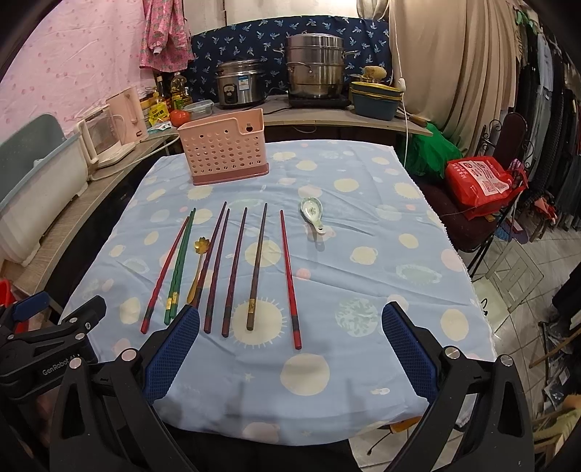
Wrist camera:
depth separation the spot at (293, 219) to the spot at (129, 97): 15.0 centimetres
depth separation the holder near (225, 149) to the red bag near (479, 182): 27.8 centimetres
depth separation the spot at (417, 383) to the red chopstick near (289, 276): 22.8 centimetres
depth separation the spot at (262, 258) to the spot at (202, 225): 6.2 centimetres
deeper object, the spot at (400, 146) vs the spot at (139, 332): the spot at (400, 146)
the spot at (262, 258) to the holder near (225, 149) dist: 27.0 centimetres
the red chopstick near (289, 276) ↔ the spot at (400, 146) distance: 91.5 centimetres
